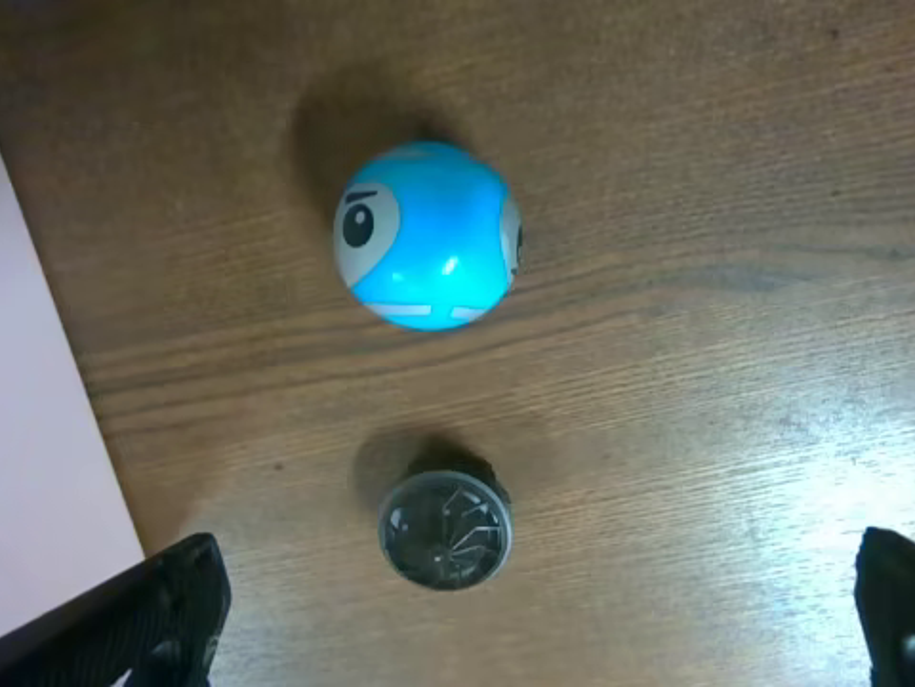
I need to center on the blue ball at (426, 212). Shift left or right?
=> left
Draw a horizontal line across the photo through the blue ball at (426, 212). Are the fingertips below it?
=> yes
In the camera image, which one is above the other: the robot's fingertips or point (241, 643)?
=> the robot's fingertips
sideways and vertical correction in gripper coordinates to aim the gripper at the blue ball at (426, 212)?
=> left: 1.1 in, up: 1.2 in
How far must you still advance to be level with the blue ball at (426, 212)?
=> 4.1 in
